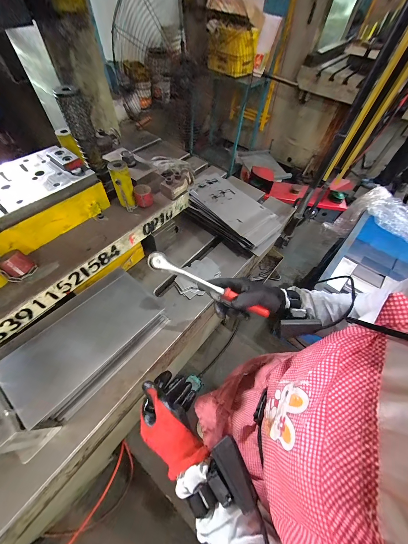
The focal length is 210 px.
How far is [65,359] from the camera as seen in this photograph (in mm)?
340

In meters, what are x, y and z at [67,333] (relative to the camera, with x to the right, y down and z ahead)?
(-0.235, 0.106, 0.354)

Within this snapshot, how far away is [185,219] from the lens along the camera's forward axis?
67.2 cm

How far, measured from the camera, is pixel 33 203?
1.247ft

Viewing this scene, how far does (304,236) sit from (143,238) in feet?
6.523

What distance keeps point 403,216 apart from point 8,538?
194.1cm

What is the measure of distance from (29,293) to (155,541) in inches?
58.37

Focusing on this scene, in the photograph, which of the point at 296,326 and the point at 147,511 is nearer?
the point at 296,326

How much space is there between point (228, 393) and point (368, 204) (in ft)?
4.676

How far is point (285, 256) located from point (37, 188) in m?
2.031

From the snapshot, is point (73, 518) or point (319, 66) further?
point (319, 66)

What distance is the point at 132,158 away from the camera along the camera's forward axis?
22.20 inches

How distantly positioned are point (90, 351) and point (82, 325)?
46 millimetres

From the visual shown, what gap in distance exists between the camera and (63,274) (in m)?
0.397

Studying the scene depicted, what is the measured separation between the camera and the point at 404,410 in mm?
155

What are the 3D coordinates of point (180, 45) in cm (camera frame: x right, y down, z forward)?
(-14.0, -132.0, 120.0)

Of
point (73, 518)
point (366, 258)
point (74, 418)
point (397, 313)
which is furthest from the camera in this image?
point (366, 258)

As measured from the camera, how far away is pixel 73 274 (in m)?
0.411

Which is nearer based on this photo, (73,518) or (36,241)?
(36,241)

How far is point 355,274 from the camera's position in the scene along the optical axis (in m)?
1.354

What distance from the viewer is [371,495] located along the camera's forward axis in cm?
13.7

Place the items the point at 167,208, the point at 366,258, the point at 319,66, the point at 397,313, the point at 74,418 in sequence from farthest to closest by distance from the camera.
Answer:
the point at 319,66, the point at 366,258, the point at 167,208, the point at 74,418, the point at 397,313

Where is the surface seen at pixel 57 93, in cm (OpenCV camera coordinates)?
(-26.7, -32.5, 37.6)
